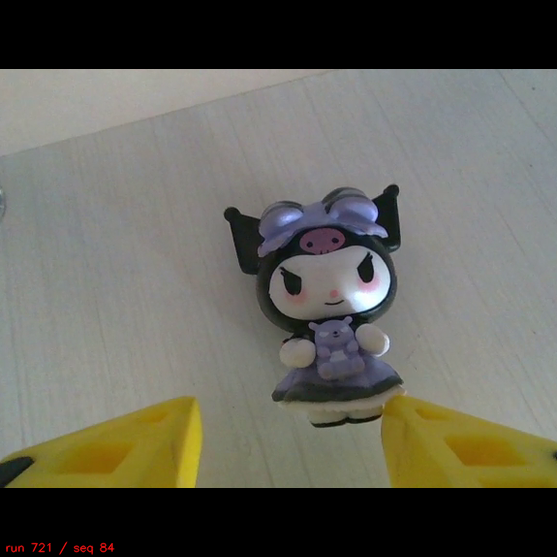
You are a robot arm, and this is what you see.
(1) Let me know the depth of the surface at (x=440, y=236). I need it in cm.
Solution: 12.7
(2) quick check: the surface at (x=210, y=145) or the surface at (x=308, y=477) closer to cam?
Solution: surface at (x=308, y=477)
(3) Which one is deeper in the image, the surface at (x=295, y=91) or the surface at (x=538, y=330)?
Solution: surface at (x=295, y=91)
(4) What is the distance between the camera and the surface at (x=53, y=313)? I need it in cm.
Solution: 11.9
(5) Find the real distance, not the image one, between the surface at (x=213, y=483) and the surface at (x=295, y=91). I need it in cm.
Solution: 13.9
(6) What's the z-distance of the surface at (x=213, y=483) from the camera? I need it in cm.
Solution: 10.3
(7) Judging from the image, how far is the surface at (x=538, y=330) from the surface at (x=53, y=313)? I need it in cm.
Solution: 15.1
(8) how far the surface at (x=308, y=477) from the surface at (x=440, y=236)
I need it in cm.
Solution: 8.6
